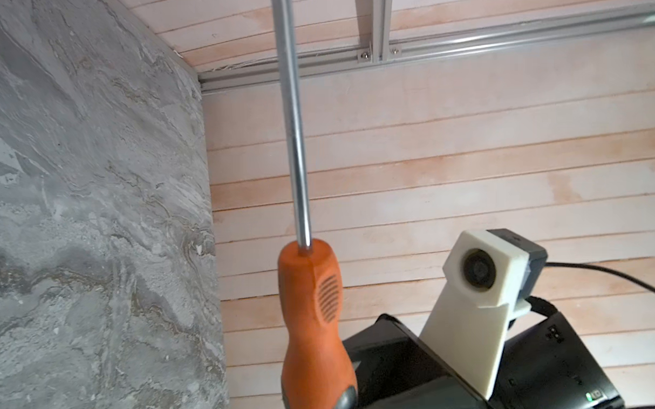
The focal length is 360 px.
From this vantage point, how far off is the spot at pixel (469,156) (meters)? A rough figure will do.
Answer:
Relative to the camera, the spot at pixel (469,156) sits at a depth of 0.76 meters.
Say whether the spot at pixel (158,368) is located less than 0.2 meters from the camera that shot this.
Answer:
No
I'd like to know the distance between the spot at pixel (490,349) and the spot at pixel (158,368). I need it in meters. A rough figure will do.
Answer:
Straight-line distance, the spot at pixel (490,349) to the spot at pixel (158,368): 0.48 meters.
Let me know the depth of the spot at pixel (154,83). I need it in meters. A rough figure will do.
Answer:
In this image, the depth of the spot at pixel (154,83) is roughly 0.59 meters.
